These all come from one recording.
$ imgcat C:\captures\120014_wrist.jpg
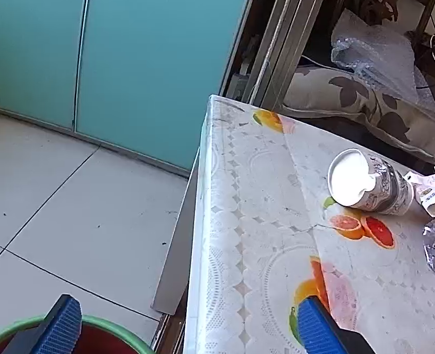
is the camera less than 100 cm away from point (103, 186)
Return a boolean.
True
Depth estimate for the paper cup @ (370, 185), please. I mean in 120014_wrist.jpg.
Roughly 25.2 cm.
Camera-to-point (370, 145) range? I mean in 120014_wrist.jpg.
Roughly 74.5 cm.
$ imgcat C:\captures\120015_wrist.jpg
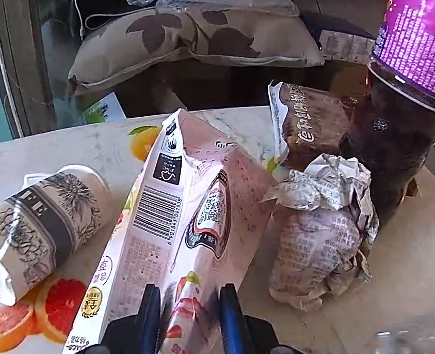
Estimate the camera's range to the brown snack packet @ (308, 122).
Roughly 26.6 cm.
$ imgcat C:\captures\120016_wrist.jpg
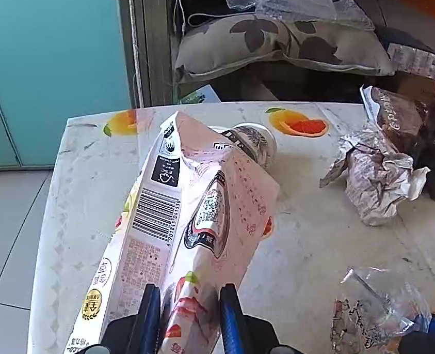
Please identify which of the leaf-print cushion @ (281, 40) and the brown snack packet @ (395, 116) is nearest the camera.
The brown snack packet.
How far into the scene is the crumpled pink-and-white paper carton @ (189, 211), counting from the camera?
Roughly 13.4 cm.
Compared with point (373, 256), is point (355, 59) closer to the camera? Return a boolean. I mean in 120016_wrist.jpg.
False
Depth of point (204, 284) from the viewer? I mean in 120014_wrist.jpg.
Roughly 17.0 cm.
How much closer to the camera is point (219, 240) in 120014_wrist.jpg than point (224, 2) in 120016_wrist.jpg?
50.2 cm.
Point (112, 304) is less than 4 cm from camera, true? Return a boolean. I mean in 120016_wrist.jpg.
False
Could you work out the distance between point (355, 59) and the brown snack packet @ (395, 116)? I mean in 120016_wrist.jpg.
Roughly 37.4 cm.
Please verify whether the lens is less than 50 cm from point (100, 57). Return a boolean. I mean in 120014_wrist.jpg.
False
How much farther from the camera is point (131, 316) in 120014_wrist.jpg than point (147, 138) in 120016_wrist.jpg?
27.6 cm.
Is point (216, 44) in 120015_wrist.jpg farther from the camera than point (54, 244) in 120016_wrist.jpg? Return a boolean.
True
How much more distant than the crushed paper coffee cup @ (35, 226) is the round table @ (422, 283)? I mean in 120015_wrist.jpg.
Roughly 5.5 cm.
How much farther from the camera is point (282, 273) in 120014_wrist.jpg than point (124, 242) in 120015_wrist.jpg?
6.6 cm.
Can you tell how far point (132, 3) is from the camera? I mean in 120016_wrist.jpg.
Roughly 40.5 cm.
